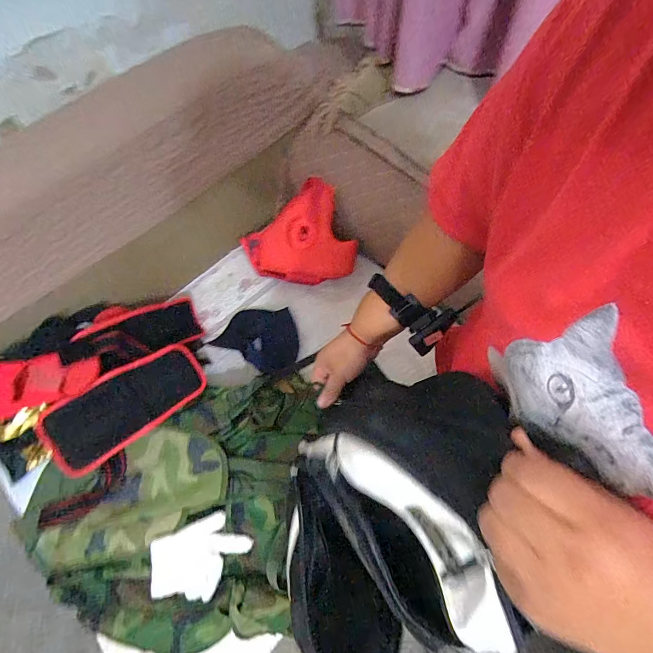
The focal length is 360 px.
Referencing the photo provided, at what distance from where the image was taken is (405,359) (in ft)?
2.853

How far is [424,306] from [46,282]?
936 millimetres

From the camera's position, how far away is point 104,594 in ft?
2.271

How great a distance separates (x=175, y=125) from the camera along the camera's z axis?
840mm

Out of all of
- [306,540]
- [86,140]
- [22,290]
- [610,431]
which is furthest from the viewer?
[86,140]

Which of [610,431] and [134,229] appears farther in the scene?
[134,229]

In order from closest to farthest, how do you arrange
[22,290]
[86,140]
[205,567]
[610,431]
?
1. [610,431]
2. [205,567]
3. [22,290]
4. [86,140]

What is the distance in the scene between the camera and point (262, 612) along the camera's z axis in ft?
2.087

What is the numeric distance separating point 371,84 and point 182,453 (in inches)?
42.44

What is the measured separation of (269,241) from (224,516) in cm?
66.1

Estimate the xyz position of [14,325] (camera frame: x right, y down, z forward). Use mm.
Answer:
(-806, -2, 939)

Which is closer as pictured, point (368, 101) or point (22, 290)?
point (22, 290)

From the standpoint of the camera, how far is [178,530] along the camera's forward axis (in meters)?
0.720

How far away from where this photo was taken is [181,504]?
2.402 ft

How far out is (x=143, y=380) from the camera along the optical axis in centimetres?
78.9

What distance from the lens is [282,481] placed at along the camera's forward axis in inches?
29.48

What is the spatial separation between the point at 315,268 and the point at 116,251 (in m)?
0.512

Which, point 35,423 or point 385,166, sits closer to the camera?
point 35,423

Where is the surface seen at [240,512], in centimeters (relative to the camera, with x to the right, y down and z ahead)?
(-17.3, 37.5, 73.2)

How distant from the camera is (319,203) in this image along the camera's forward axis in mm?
982

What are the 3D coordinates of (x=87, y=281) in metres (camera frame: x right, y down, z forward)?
(-0.633, -0.120, 0.962)

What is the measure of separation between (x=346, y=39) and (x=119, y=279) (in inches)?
40.76

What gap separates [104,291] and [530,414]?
3.614 ft
